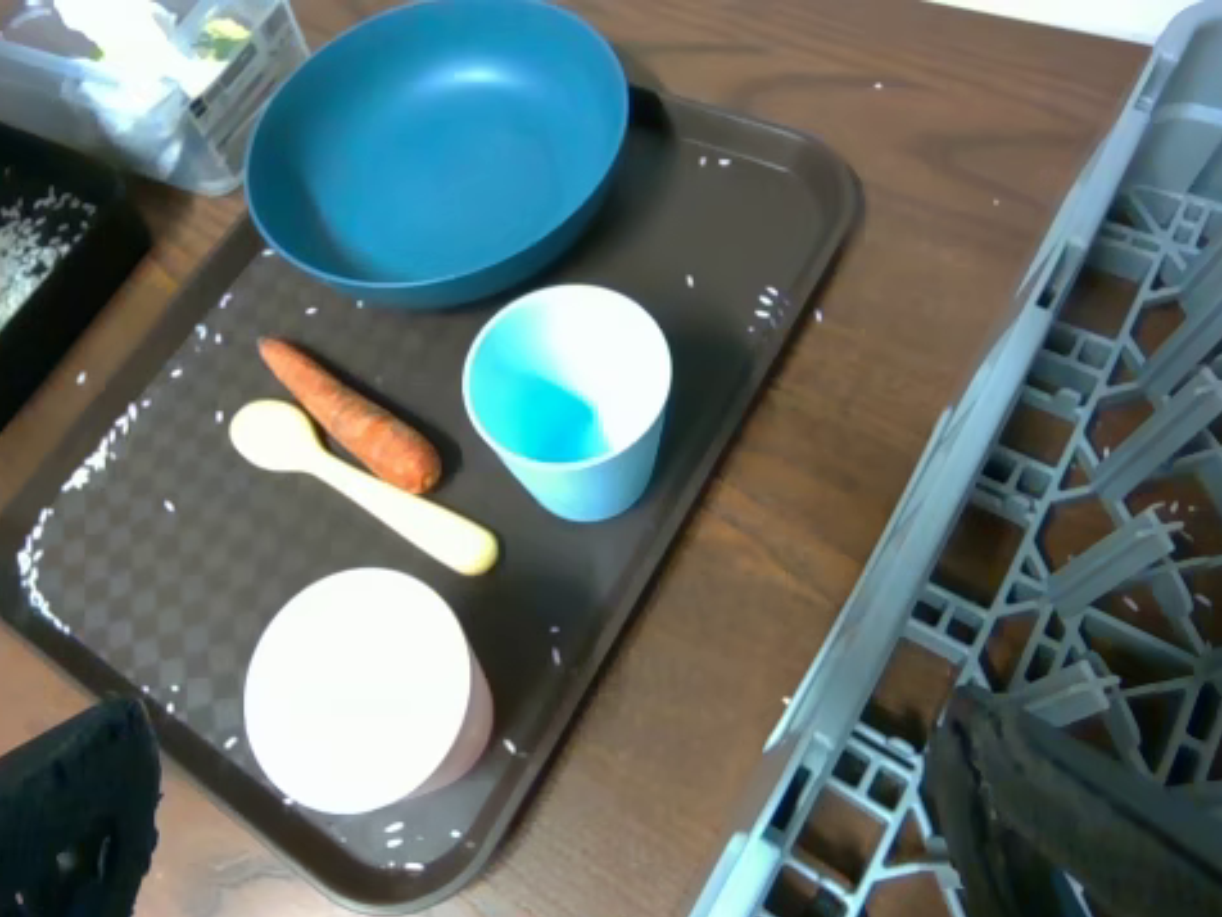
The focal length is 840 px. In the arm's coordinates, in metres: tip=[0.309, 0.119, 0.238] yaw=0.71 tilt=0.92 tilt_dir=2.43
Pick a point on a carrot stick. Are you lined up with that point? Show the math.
Carrot stick: pixel (386, 445)
Spot straight below the gripper: (652, 851)
Error right in the picture ≈ -0.105 m
Error up in the picture ≈ 0.163 m
Picture right, in the arm's axes = (cos(yaw), sin(yaw)) = (cos(0.71), sin(0.71)) = (0.758, 0.652)
Picture up, in the arm's axes = (-sin(yaw), cos(yaw)) = (-0.652, 0.758)
Move = error right × picture right + error up × picture up = -0.105 × (0.758, 0.652) + 0.163 × (-0.652, 0.758) = (-0.186, 0.055) m
Goal = tip + move = (0.309, 0.119) + (-0.186, 0.055) = (0.123, 0.174) m
Distance to move = √((-0.186)² + 0.055²) = 0.194 m
Lined up (within 0.02 m)? 0.194 ≥ 0.02, so no
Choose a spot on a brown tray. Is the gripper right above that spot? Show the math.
Brown tray: pixel (163, 579)
Spot straight below the gripper: (652, 851)
Error right in the picture ≈ -0.221 m
Error up in the picture ≈ 0.115 m
Picture right, in the arm's axes = (cos(yaw), sin(yaw)) = (cos(0.71), sin(0.71)) = (0.758, 0.652)
Picture up, in the arm's axes = (-sin(yaw), cos(yaw)) = (-0.652, 0.758)
Move = error right × picture right + error up × picture up = -0.221 × (0.758, 0.652) + 0.115 × (-0.652, 0.758) = (-0.242, -0.057) m
Goal = tip + move = (0.309, 0.119) + (-0.242, -0.057) = (0.067, 0.062) m
Distance to move = √((-0.242)² + (-0.057)²) = 0.249 m
Lined up (within 0.02 m)? 0.249 ≥ 0.02, so no
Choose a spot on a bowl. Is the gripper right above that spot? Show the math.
Bowl: pixel (437, 142)
Spot straight below the gripper: (652, 851)
Error right in the picture ≈ -0.097 m
Error up in the picture ≈ 0.363 m
Picture right, in the arm's axes = (cos(yaw), sin(yaw)) = (cos(0.71), sin(0.71)) = (0.758, 0.652)
Picture up, in the arm's axes = (-sin(yaw), cos(yaw)) = (-0.652, 0.758)
Move = error right × picture right + error up × picture up = -0.097 × (0.758, 0.652) + 0.363 × (-0.652, 0.758) = (-0.310, 0.212) m
Goal = tip + move = (0.309, 0.119) + (-0.310, 0.212) = (-0.001, 0.331) m
Distance to move = √((-0.310)² + 0.212²) = 0.376 m
Lined up (within 0.02 m)? 0.376 ≥ 0.02, so no
